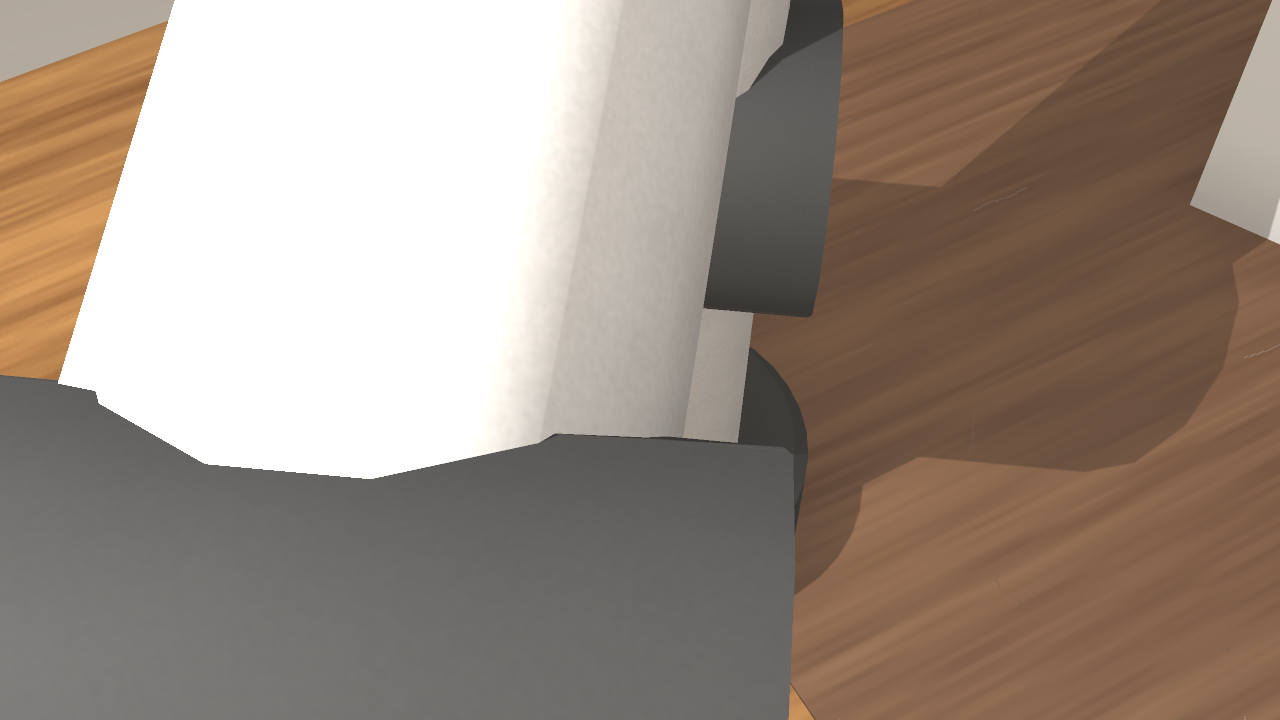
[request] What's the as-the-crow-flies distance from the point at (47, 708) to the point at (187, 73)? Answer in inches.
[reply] approx. 2.3 inches
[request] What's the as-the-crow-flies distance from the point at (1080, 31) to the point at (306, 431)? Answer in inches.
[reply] approx. 21.1 inches
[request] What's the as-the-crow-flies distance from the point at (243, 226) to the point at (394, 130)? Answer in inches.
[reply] approx. 0.5 inches
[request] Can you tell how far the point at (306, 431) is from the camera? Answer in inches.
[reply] approx. 4.8 inches
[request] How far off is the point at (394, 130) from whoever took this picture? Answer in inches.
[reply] approx. 5.2 inches
